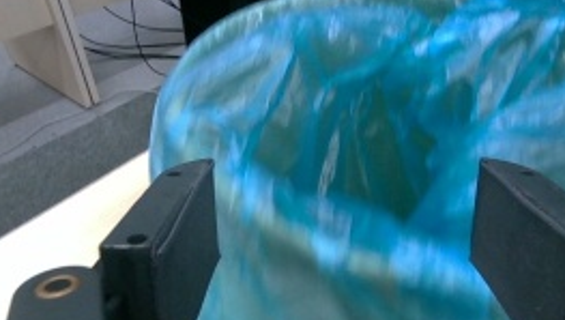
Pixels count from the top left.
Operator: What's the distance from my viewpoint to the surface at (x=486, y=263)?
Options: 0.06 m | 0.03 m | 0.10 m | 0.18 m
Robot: 0.10 m
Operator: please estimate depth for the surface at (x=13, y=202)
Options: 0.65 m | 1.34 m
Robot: 1.34 m
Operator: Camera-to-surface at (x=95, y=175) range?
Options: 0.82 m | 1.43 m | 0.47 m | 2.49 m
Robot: 1.43 m
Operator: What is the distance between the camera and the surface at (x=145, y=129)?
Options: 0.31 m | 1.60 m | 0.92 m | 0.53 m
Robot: 1.60 m
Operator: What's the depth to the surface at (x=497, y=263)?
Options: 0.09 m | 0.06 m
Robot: 0.09 m
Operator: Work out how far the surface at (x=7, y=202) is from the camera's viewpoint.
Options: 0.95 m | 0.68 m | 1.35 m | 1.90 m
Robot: 1.35 m
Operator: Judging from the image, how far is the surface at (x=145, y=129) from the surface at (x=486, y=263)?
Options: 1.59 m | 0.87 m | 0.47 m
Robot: 1.59 m
